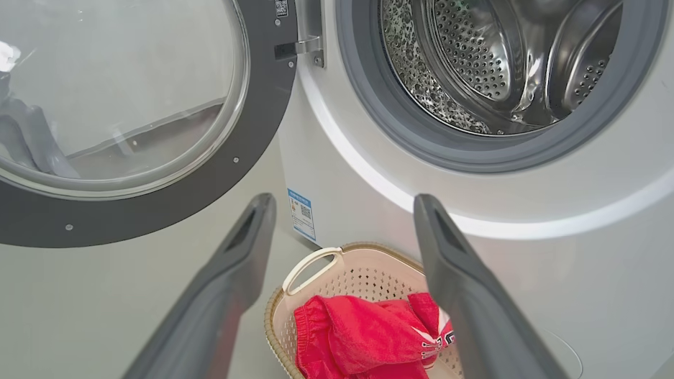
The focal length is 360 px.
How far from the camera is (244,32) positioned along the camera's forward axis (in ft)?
1.212

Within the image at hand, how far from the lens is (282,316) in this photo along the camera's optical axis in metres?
0.454

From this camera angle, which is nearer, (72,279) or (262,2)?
(262,2)

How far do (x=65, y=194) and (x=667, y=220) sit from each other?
1.640ft

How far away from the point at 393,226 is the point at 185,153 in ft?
0.966

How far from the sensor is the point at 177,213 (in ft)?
1.404

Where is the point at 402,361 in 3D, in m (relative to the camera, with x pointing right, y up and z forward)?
(0.071, -0.189, 0.399)

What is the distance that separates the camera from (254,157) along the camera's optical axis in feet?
1.518

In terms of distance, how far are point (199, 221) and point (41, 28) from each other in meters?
0.570

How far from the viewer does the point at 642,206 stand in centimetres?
29.5

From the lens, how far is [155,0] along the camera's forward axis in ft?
0.973

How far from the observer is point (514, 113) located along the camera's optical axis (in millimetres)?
684

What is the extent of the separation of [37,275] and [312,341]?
1.956 ft

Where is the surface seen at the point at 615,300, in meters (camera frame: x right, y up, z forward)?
(0.273, -0.109, 0.351)

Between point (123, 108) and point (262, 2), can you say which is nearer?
point (123, 108)

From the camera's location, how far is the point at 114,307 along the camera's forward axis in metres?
0.612

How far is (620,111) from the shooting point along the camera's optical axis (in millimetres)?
287

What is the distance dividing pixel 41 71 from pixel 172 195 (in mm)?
181

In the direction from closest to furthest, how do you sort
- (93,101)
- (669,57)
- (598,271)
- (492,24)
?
(669,57) → (93,101) → (598,271) → (492,24)

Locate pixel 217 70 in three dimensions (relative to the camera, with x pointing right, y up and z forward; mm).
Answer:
(-127, 126, 366)

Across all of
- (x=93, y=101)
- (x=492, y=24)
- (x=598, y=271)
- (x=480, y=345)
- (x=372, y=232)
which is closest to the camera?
(x=480, y=345)

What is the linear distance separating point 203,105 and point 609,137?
38.6 centimetres

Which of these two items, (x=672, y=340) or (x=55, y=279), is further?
(x=55, y=279)
